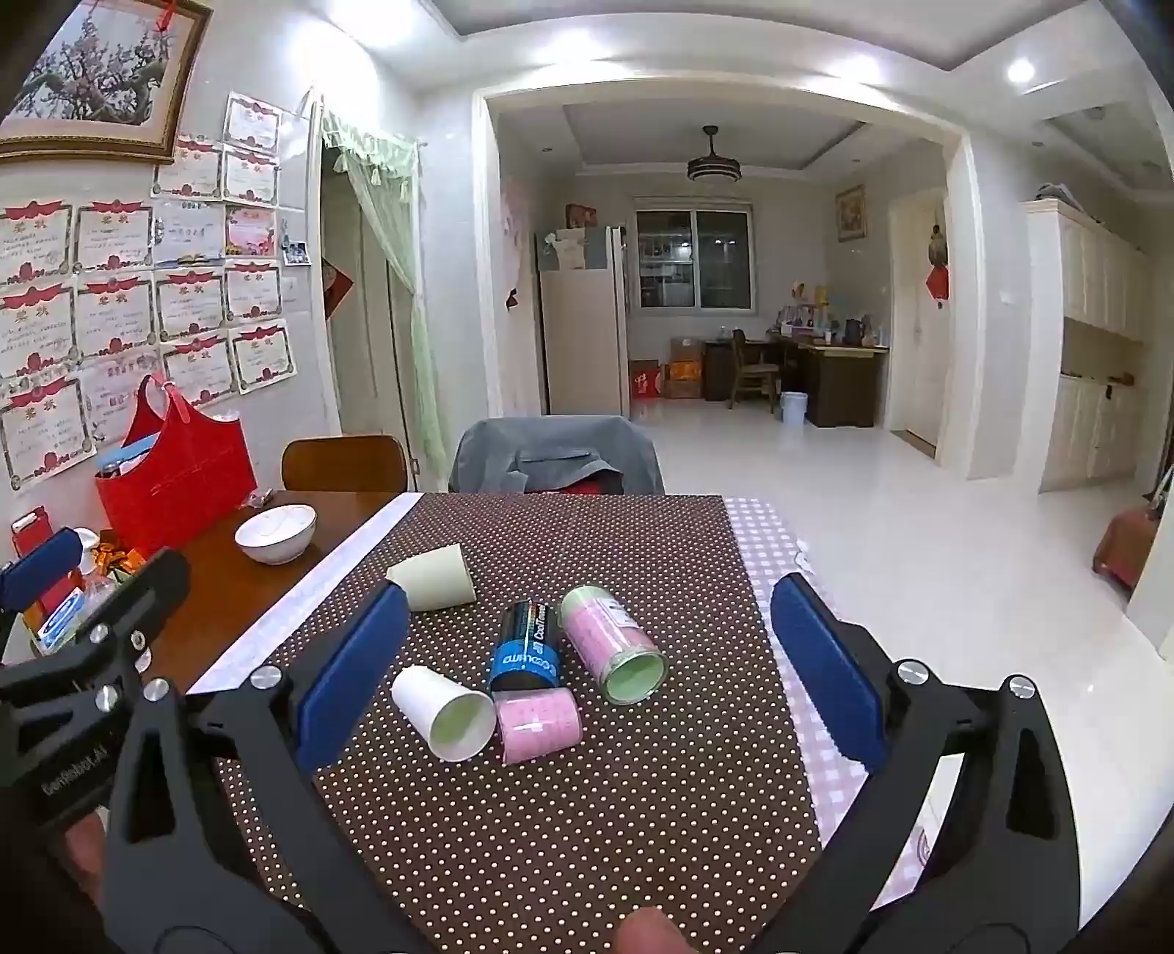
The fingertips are 28 cm off the work surface.
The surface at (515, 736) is 5 cm above the work surface.
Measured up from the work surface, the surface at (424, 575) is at 6 cm.
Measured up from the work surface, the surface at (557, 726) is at 5 cm.
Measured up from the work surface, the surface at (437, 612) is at 0 cm.
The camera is 36 cm above the work surface.
